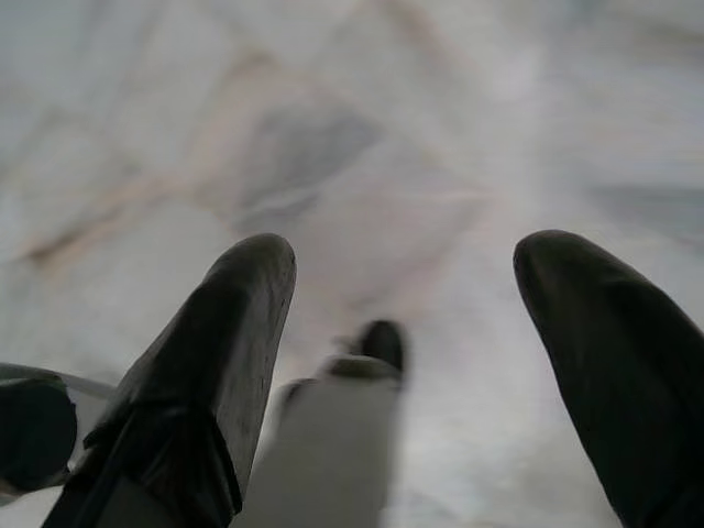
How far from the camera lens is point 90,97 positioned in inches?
33.15

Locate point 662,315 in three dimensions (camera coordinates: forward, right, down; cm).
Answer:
(6.6, 4.7, 0.9)

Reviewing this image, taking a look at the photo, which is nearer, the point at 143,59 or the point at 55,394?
the point at 55,394

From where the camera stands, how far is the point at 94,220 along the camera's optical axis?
0.853 m

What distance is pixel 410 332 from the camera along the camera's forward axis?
666 millimetres

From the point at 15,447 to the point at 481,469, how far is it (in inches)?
21.88

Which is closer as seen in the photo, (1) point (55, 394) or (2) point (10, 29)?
(1) point (55, 394)

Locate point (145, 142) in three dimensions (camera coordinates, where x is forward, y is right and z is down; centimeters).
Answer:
(83.0, -38.8, -21.7)

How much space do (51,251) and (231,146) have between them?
0.428 m

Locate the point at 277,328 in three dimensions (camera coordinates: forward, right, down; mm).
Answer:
(91, -15, 14)

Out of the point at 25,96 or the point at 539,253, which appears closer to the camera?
the point at 539,253

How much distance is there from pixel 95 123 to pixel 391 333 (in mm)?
686

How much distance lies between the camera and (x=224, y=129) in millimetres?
793

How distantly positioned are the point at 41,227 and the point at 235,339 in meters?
1.001

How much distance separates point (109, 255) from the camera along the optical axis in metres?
0.850

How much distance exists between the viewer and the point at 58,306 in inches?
34.18

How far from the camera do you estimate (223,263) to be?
8.6 centimetres

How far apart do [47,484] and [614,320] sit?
15.46 inches

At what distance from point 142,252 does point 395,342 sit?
0.512 metres

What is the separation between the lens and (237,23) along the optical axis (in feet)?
2.606

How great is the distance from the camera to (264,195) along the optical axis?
749 mm

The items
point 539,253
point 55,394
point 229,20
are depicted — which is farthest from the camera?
point 229,20

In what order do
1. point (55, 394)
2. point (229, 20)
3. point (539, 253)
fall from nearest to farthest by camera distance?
point (539, 253), point (55, 394), point (229, 20)
